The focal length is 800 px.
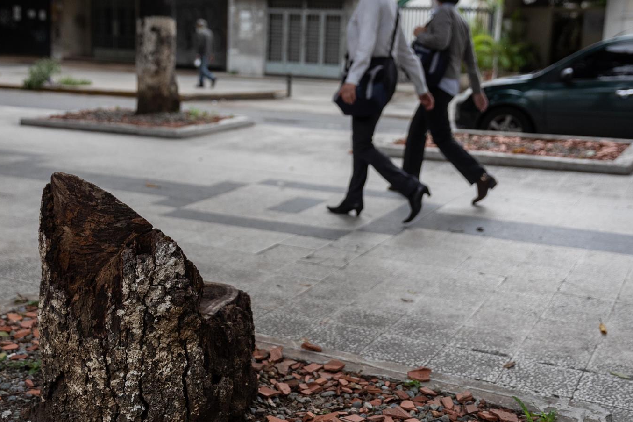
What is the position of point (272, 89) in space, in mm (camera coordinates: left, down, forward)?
(1210, -3336, 21828)

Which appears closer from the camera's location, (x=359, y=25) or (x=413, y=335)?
(x=413, y=335)

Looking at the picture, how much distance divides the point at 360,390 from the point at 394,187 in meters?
3.40

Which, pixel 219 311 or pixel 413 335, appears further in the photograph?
pixel 413 335

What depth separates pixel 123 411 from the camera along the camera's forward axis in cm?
267

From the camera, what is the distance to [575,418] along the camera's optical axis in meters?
3.13

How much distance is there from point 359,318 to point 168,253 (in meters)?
1.99

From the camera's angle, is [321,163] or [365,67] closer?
[365,67]

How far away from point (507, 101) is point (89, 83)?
13.6m

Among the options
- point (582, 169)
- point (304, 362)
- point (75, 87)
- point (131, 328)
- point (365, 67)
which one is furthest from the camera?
point (75, 87)

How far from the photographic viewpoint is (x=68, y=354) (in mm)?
2712

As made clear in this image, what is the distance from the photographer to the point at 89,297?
2.66 meters

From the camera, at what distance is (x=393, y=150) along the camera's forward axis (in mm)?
9717

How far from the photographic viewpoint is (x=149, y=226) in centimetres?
269

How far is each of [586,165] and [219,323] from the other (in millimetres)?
7075

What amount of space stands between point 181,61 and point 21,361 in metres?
27.6

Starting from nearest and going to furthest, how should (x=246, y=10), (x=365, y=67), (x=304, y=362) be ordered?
(x=304, y=362) < (x=365, y=67) < (x=246, y=10)

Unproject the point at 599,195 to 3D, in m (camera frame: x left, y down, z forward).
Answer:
(-2.78, -0.16, 8.02)

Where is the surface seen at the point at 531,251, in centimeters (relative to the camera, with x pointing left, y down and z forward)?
(-158, 30, 597)

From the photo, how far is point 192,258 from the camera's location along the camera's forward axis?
550cm

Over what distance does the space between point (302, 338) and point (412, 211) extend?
107 inches

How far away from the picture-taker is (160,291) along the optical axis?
2.62m

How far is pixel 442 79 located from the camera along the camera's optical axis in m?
7.11
